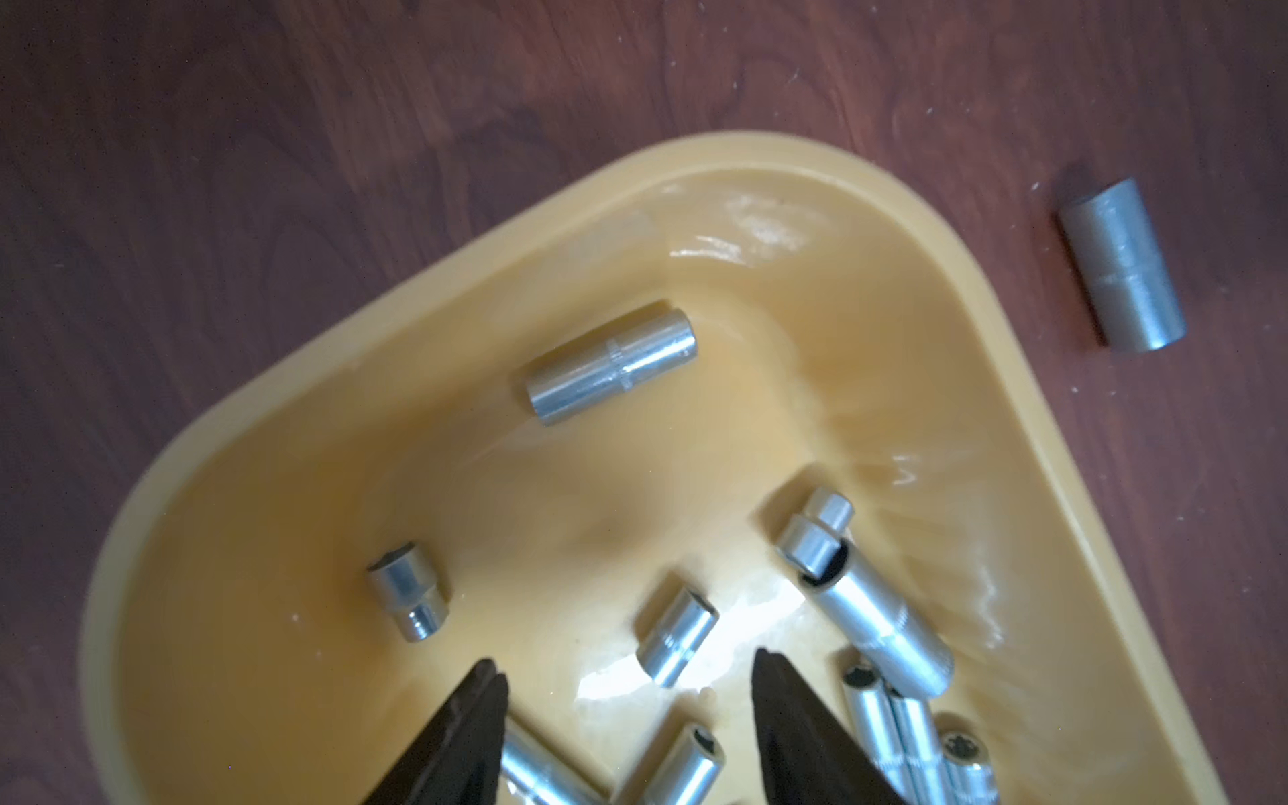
**Question:** Figure out the length of the short socket at [400, 574]. Answer in a sentence.
**Answer:** Based on the photo, the length of the short socket at [400, 574] is estimated at 25 mm.

